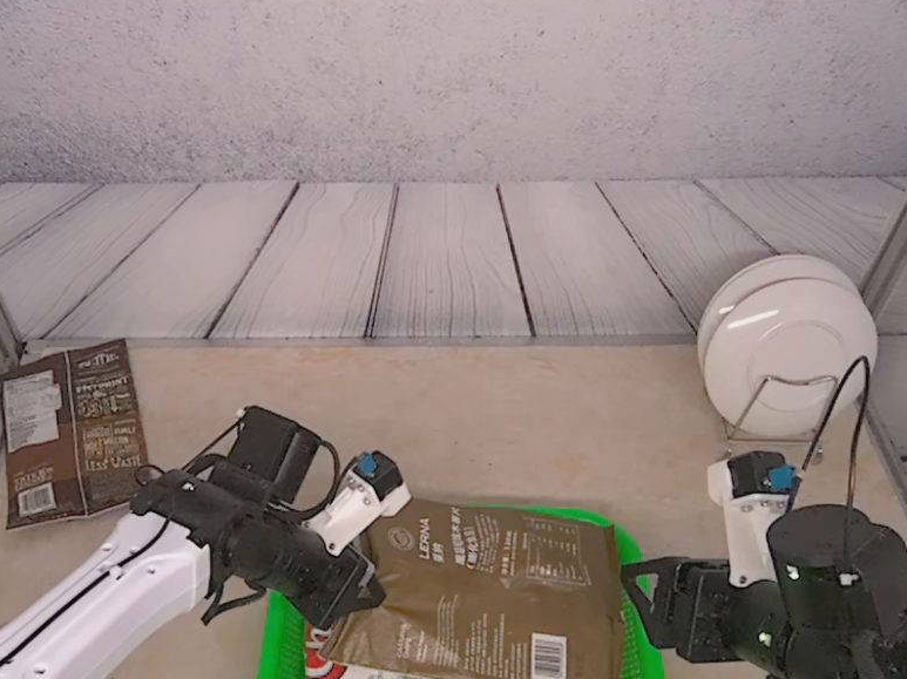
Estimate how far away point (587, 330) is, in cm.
126.3
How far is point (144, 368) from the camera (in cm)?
121.2
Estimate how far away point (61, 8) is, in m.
0.924
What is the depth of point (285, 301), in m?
1.218
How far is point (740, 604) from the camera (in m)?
0.594
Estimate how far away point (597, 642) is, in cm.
82.4
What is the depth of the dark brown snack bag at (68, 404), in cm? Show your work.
Actual size ≈ 16.8 cm
Opposite edges: (2, 416), (134, 391)
Apparent size = √((134 - 2)² + (416 - 391)²) = 134 px
Focal length ≈ 890 px
Depth = focal length × actual size / apparent size = 890 × 16.8 / 134 = 111.6 cm
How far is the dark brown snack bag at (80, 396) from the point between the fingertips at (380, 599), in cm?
55.3
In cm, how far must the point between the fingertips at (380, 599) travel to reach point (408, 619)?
3.1
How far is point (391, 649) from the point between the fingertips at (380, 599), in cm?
4.5
